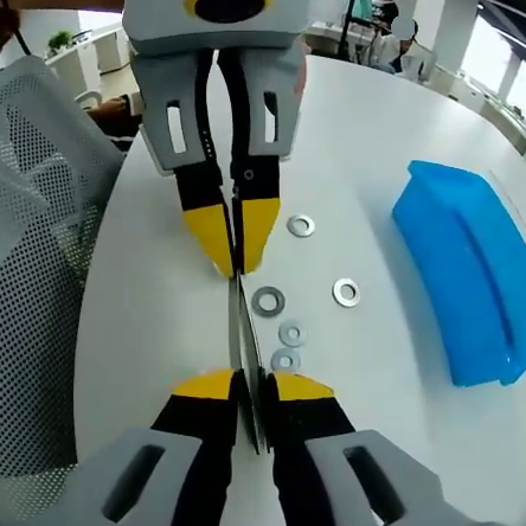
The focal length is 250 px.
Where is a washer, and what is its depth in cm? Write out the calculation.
Position in the image: (268, 290)
Edge pixels: (251, 302), (284, 302)
Apparent size = 284 − 251 = 33 px
Real size ≈ 1.9 cm
Depth = focal length × real size ÷ apparent size = 250 × 1.9 ÷ 33 = 14.4 cm
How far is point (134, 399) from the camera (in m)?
0.109
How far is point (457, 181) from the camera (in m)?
0.167
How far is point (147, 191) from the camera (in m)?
0.186
